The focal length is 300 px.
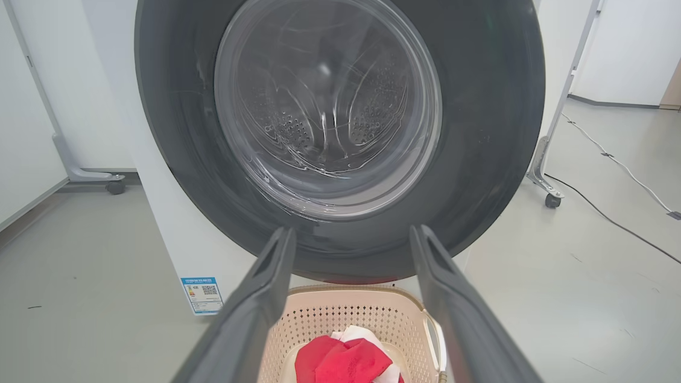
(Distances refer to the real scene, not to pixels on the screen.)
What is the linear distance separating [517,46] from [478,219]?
0.176 m

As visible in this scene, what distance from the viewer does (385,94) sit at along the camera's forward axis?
43.0cm

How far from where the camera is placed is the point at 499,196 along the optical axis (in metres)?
0.310

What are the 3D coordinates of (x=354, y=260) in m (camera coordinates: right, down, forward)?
(0.019, 0.093, 0.396)

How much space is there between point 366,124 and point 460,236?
0.733 feet

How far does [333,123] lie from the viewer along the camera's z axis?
18.39 inches

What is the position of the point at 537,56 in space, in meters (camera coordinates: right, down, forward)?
(0.174, -0.120, 0.255)

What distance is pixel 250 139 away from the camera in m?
0.440

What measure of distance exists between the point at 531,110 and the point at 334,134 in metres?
0.277

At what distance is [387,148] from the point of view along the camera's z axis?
0.464 m

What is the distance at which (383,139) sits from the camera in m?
0.463

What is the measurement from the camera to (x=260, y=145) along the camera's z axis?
17.71 inches

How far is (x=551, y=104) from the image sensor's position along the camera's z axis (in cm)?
101.4

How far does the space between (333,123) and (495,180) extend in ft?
0.838
